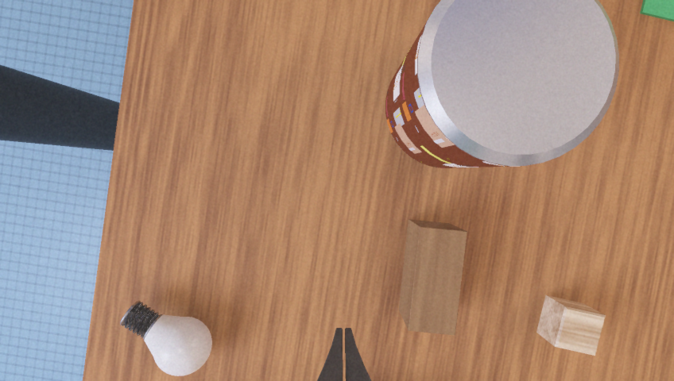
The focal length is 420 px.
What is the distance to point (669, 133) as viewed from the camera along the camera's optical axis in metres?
0.262

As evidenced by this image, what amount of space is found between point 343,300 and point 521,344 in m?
0.116

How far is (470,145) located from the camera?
6.05 inches

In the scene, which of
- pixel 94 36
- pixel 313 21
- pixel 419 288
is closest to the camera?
pixel 419 288

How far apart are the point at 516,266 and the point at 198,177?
0.677 feet

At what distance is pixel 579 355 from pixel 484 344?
6.1cm

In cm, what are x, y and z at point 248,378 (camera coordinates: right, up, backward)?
(-5.6, -11.9, -26.8)

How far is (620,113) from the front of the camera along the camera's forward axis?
0.856 ft

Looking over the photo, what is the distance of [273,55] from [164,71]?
0.222ft

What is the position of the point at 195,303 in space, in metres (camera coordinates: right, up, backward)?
(-0.089, -0.071, -0.266)

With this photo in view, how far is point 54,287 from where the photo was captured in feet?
3.465

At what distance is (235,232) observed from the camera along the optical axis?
0.865 ft

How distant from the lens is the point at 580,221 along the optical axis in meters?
0.264

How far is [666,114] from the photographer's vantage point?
0.857ft

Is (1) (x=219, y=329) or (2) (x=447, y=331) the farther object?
(1) (x=219, y=329)

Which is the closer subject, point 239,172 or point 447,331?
point 447,331

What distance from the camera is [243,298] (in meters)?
0.266
